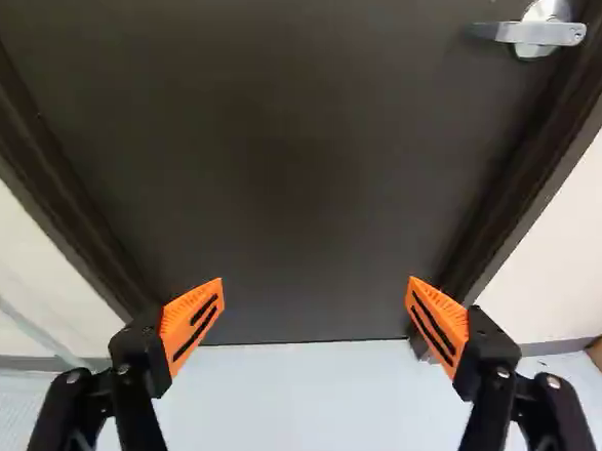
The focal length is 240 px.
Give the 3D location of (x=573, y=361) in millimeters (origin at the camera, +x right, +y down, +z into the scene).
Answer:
(1129, 563, 917)

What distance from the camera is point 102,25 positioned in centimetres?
37.3

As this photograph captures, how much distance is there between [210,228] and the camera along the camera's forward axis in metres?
0.613

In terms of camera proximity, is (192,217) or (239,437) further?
(239,437)

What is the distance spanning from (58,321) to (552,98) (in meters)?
1.349

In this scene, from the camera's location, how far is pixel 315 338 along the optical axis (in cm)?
97.7

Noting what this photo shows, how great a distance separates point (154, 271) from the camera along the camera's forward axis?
0.712 metres

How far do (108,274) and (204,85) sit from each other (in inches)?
19.63

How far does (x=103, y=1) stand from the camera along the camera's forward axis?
357 millimetres

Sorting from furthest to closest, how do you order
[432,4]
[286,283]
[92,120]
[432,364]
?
[432,364] → [286,283] → [92,120] → [432,4]

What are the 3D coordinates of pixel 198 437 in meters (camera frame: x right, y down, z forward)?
(-0.348, 0.719, 0.814)

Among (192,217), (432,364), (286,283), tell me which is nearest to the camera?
(192,217)

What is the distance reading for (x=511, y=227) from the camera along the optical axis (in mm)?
504

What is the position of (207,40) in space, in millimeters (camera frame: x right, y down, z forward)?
(-143, -284, 380)

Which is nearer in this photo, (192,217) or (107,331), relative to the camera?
(192,217)

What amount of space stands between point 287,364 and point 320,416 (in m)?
0.218

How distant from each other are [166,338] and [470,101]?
21.54 inches

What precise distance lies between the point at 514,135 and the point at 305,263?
54.8 cm

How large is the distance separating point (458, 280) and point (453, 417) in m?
0.556

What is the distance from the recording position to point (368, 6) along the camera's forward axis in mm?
345

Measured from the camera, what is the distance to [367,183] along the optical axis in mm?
528

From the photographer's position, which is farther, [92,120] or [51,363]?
[51,363]

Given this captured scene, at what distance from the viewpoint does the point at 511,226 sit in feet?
1.651
